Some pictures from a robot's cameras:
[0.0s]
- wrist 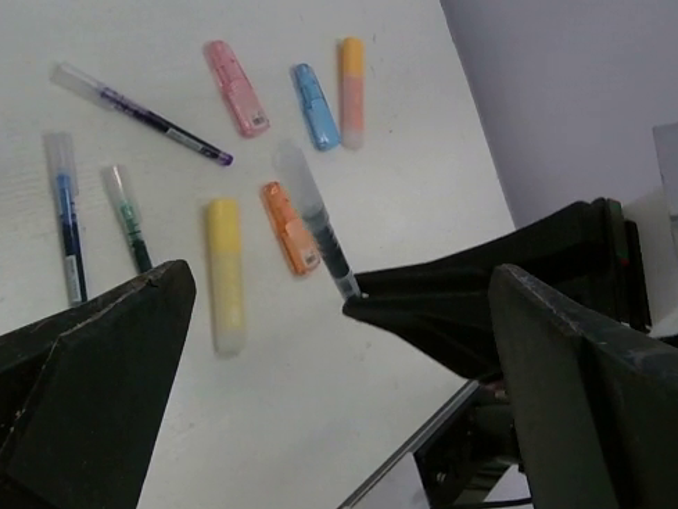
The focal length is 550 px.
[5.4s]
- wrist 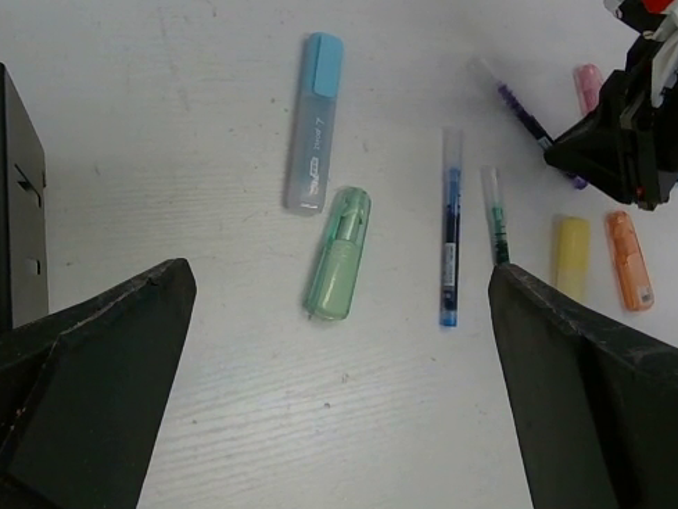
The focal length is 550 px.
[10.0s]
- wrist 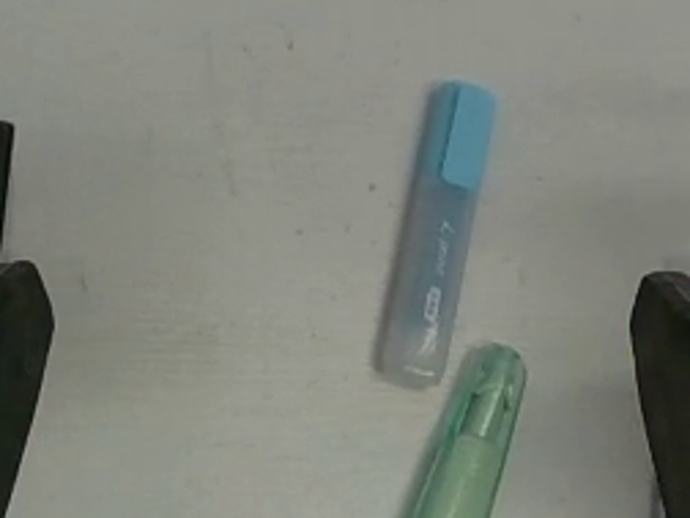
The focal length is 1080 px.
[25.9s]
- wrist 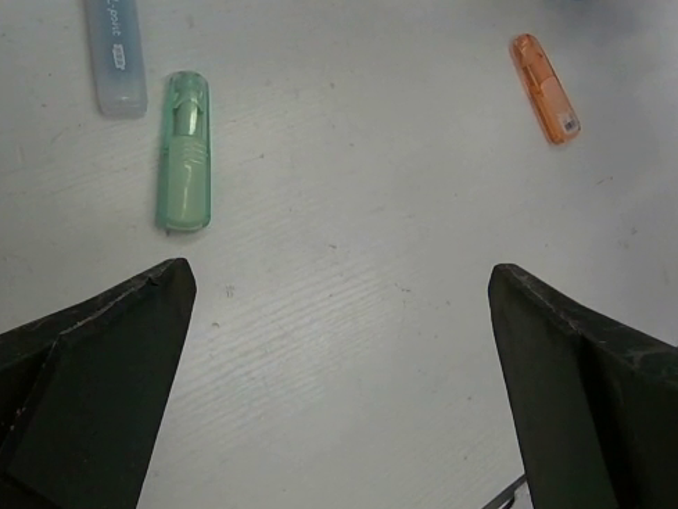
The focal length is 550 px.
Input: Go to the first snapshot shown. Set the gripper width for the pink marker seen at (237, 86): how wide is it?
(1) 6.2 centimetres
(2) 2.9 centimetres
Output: (2) 2.9 centimetres
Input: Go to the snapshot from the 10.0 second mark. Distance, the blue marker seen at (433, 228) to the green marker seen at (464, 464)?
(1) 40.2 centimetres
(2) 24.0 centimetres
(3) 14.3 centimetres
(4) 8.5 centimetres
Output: (4) 8.5 centimetres
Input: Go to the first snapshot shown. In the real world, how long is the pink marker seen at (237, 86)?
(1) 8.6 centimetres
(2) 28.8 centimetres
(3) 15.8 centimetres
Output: (1) 8.6 centimetres
